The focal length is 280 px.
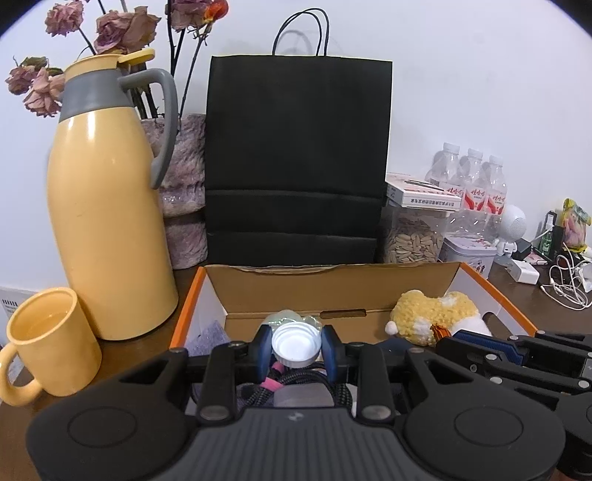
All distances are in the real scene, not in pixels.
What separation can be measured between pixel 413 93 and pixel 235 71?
0.32 meters

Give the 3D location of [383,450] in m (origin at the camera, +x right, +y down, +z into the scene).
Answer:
(0.018, 0.038, 0.046)

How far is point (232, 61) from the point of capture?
0.29 m

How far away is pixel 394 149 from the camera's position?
0.45 meters

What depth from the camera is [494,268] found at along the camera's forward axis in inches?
18.55

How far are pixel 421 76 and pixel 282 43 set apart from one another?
0.26 m

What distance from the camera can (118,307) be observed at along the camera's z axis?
0.821 ft

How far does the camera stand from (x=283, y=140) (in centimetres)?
34.3

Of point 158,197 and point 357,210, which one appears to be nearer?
point 158,197

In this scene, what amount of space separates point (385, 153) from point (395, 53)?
0.24 meters

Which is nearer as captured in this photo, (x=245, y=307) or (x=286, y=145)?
(x=245, y=307)

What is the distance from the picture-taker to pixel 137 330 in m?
0.27

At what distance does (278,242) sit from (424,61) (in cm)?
43.6

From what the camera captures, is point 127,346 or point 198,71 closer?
point 127,346

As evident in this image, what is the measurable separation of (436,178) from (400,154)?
0.266 feet

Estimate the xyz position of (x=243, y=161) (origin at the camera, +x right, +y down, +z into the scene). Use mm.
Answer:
(-73, -145, 354)

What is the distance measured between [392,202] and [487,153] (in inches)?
12.76

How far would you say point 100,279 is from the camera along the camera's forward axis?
0.23 meters

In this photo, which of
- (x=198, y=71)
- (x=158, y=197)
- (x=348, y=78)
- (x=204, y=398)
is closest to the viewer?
(x=204, y=398)

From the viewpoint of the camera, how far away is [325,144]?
1.129ft

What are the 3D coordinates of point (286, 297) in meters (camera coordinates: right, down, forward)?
(-0.012, 0.035, 0.316)

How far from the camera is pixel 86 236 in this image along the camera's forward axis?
0.21m

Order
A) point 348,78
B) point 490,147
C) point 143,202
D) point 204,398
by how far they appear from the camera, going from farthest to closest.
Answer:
point 490,147
point 348,78
point 143,202
point 204,398
